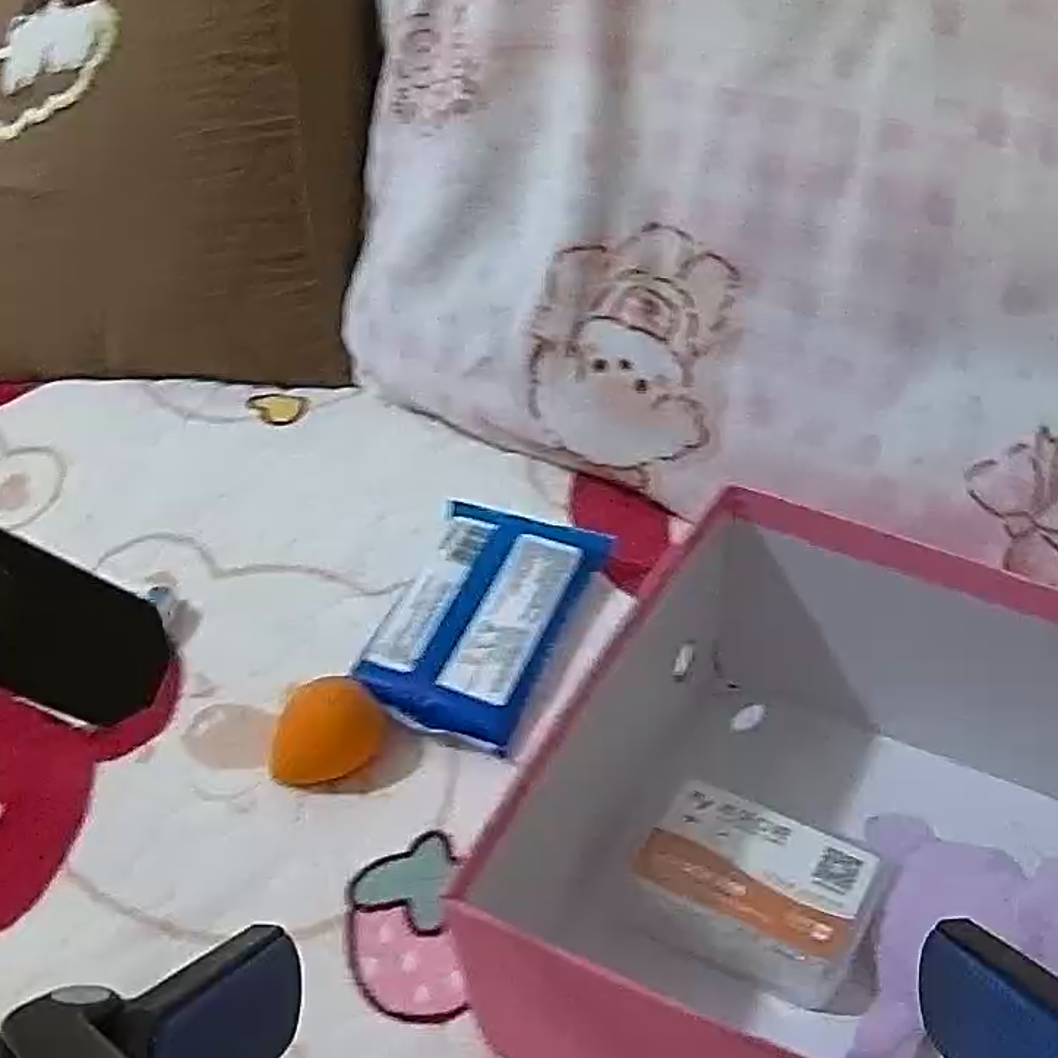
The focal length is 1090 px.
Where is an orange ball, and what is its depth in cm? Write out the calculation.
Position in the image: (332, 725)
Edge pixels: (274, 731), (388, 731)
Apparent size = 388 - 274 = 114 px
Physical size ≈ 4.7 cm
Depth = focal length * physical size / apparent size = 1090 * 4.7 / 114 = 44.9 cm
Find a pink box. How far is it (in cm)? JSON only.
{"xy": [909, 678], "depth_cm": 42.4}
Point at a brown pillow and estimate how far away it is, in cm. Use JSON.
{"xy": [72, 144], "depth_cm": 53.0}
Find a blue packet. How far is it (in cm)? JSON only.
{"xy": [463, 646], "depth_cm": 46.4}
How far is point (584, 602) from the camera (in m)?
0.502
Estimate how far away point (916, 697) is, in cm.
42.9
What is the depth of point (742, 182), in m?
0.445
